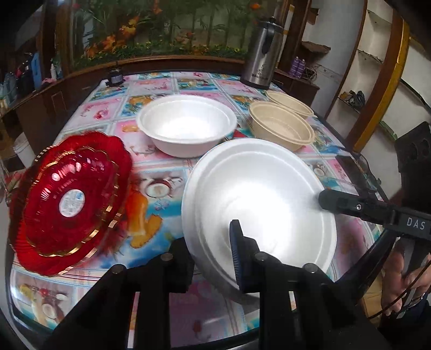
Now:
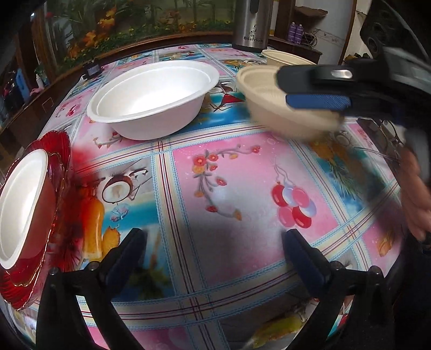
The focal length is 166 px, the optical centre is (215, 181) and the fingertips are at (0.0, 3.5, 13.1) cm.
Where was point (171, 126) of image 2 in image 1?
[198, 151]
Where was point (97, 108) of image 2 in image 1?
[144, 124]
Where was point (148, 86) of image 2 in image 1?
[179, 113]
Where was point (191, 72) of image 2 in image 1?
[214, 111]
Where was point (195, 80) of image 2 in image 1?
[217, 119]
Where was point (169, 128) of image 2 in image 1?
[197, 152]
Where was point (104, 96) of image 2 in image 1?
[146, 114]
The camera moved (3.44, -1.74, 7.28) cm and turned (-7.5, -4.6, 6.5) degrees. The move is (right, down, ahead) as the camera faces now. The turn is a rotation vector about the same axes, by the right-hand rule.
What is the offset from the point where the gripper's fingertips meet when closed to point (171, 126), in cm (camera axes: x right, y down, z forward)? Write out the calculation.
In image 1: (198, 151)
Lens distortion: too large to triangulate
Depth ≈ 14.7 cm
Right of the camera ≈ -4.1 cm
Down from the camera ≈ -5.2 cm
From the fingertips = (right, down, depth) − fingertips = (-4.1, -5.2, 14.7) − (0.0, 3.5, 13.1) = (-4.1, -8.7, 1.6) cm
Would the fingertips close on that exact spot? no
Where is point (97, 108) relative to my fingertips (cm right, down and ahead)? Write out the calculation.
In image 1: (144, 124)
Lens distortion: too large to triangulate
Depth ≈ 13.5 cm
Right of the camera ≈ -12.9 cm
Down from the camera ≈ -8.0 cm
From the fingertips = (right, down, depth) − fingertips = (-12.9, -8.0, 13.5) − (0.0, 3.5, 13.1) = (-12.9, -11.5, 0.4) cm
Would the fingertips close on that exact spot? no
